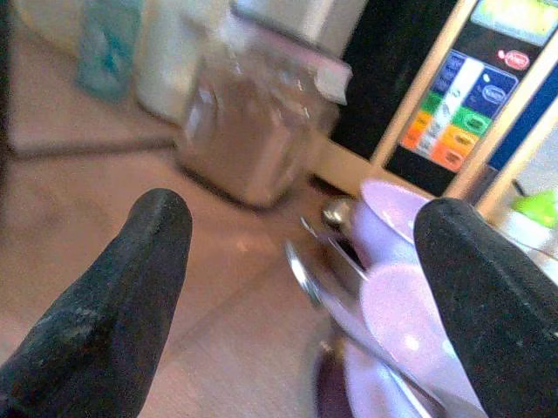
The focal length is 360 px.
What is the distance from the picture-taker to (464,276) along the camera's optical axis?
0.08 meters

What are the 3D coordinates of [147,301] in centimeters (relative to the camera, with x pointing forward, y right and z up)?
(7.0, -2.7, -1.9)

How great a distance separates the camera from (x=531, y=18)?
0.988 feet

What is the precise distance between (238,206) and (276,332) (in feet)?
0.46

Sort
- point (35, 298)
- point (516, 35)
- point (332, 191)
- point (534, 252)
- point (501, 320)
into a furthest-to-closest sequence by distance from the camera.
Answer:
point (534, 252) > point (332, 191) > point (516, 35) > point (35, 298) > point (501, 320)

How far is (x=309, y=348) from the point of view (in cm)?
21.0

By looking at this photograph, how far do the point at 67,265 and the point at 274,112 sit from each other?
0.579 feet

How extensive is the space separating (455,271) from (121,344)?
73 millimetres

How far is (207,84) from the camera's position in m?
0.29

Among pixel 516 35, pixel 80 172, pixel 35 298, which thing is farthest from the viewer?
pixel 516 35

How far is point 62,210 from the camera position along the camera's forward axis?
0.745ft

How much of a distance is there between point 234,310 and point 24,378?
0.553 feet

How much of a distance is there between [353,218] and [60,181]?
22.0 cm

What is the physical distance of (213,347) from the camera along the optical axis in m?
0.18

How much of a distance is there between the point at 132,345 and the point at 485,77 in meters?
0.37

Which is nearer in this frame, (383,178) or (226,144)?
(226,144)

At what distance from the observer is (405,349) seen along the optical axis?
0.571 ft

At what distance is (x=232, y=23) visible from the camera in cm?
27.1

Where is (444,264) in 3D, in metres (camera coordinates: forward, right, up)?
(0.087, 0.041, -0.014)

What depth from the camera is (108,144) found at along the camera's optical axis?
0.33m

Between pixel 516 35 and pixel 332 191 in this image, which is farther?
pixel 332 191

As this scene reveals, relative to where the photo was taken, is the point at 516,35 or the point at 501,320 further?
the point at 516,35

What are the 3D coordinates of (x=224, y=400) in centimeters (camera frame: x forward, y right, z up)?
(16.2, -2.6, -8.9)
